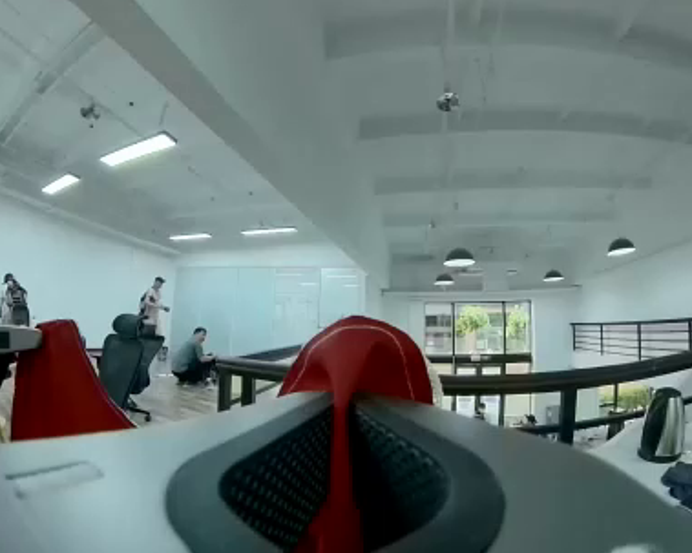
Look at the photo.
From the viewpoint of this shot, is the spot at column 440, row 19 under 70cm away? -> no
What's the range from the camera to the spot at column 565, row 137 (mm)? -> Roughly 3086mm.
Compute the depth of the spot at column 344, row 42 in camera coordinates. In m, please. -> It's roughly 2.078m from the lens.
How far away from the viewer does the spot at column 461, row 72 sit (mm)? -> 2382mm, roughly.
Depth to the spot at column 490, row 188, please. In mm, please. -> 4505mm, roughly.
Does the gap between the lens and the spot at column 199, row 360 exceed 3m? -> yes
